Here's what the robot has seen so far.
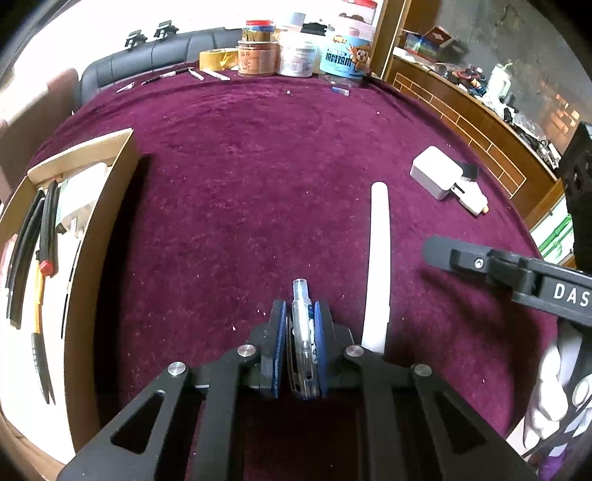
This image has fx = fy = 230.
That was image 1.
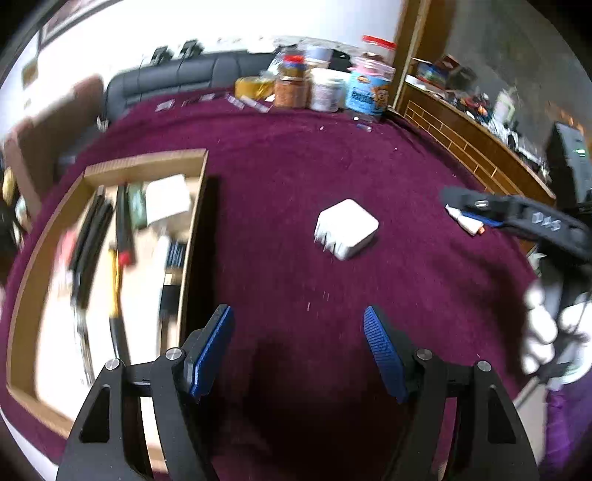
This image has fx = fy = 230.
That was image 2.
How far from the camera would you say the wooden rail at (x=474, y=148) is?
28.9 in.

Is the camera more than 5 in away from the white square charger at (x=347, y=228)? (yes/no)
Yes.

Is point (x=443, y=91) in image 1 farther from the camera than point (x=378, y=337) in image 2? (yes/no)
Yes.

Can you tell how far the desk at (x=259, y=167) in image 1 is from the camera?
7.7 in.

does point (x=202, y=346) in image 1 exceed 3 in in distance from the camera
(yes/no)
Yes.

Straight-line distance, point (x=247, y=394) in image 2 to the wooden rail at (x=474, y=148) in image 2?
46.9 in.

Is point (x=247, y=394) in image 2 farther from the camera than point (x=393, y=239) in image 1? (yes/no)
No.

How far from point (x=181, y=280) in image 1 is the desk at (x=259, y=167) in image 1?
4.8 in.

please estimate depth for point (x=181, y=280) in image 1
5.1 in.

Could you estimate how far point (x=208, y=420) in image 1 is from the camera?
1.8 in.

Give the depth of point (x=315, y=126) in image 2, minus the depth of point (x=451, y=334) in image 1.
11.0 in.

